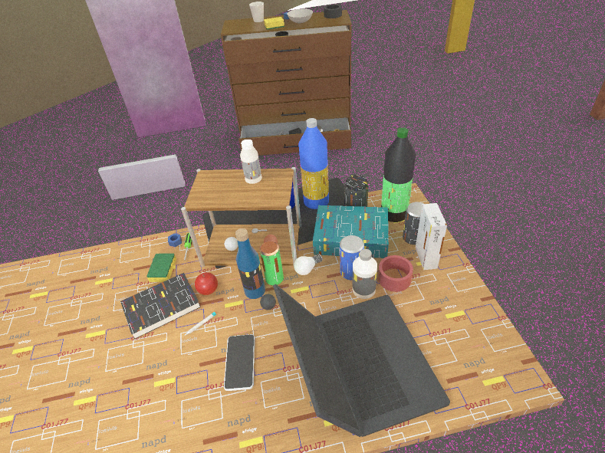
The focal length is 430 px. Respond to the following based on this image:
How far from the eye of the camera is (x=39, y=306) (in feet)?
4.04

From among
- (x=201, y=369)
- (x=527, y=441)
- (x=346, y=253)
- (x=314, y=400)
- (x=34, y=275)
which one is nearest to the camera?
(x=314, y=400)

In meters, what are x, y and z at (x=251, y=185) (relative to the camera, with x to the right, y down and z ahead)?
(-0.141, -0.113, 1.194)

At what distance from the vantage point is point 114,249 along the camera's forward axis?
1380 millimetres

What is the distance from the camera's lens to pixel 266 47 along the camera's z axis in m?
2.48

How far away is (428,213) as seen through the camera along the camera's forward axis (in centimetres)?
114.8

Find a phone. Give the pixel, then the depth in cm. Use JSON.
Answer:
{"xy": [239, 362], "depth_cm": 104.9}

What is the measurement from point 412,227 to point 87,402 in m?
0.96

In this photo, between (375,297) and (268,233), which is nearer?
(375,297)

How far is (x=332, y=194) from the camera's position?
1.50 metres

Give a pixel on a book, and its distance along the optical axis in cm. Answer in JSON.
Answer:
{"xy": [159, 305], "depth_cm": 117.5}

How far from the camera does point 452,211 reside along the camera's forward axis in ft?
7.80

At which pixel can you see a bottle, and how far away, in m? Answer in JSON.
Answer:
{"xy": [364, 275], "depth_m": 1.104}

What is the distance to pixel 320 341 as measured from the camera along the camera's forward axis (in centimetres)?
103.9

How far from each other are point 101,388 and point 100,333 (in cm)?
16.9

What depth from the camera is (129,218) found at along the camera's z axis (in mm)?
2527

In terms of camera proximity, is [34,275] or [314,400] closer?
[314,400]

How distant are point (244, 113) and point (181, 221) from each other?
869 mm

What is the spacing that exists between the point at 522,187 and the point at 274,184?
1.88 meters

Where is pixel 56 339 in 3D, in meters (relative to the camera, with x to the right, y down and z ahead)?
(-0.657, 0.303, 1.144)
